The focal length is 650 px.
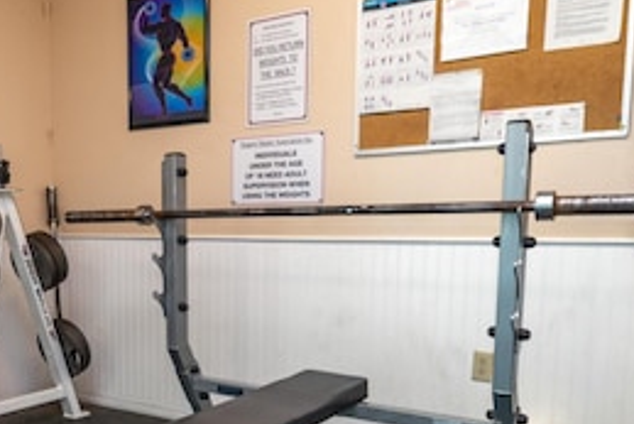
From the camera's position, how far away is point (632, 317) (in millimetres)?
2494

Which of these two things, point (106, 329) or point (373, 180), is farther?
point (106, 329)

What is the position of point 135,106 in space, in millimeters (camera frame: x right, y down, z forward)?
(-999, -557, 3536)

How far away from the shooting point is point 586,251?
2.58 meters

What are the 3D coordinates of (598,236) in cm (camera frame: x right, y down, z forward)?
(97, 11, 257)

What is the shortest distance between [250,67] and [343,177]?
2.37 ft

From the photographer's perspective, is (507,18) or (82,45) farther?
(82,45)

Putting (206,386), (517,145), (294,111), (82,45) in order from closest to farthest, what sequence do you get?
(517,145) < (206,386) < (294,111) < (82,45)

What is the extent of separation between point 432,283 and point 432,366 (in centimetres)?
35

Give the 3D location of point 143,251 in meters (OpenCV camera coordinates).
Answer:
(-0.96, 0.22, 3.45)

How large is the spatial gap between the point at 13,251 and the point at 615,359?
2557 mm

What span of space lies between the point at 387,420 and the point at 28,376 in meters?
2.24

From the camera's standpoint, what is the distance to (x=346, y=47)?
3023mm

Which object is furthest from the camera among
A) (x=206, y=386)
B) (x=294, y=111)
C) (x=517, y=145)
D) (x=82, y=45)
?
(x=82, y=45)

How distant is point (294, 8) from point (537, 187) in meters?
1.32

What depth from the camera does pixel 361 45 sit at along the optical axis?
117 inches

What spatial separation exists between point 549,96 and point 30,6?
2806 millimetres

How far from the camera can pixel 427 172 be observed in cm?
284

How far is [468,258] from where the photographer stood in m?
2.71

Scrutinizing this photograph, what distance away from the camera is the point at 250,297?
3165 millimetres

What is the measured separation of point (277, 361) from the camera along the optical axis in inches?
122

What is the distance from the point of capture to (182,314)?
261 cm
